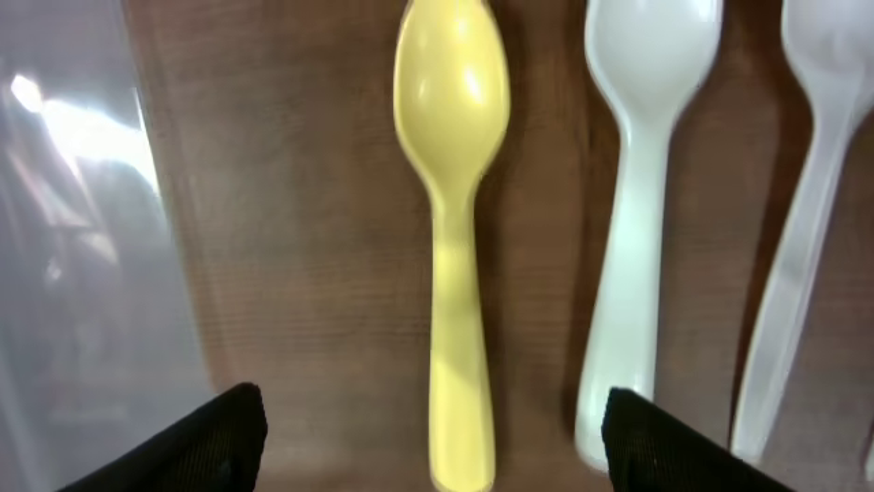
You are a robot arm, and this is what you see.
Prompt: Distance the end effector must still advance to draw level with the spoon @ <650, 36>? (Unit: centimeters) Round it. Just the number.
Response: 5

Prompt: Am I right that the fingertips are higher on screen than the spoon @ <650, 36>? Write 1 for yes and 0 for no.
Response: 0

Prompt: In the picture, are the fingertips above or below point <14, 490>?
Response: above

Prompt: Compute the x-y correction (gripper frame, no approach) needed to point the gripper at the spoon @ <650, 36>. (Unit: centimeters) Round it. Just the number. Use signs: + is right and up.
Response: (6, 7)

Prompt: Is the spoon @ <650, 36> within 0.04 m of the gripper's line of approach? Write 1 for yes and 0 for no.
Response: 0

